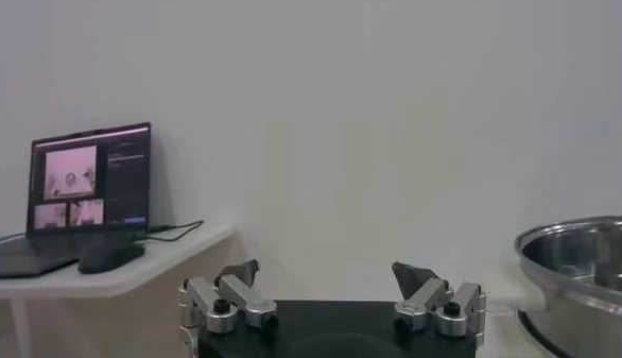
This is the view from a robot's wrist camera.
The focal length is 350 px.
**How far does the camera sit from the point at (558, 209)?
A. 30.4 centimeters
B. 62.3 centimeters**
B

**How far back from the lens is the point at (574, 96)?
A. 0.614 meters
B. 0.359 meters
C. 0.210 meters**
A

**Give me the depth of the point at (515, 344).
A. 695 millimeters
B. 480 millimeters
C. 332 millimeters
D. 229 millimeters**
C

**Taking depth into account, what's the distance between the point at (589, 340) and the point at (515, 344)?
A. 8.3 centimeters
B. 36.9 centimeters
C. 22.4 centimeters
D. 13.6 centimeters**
A

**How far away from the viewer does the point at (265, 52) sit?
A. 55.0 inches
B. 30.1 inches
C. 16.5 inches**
B

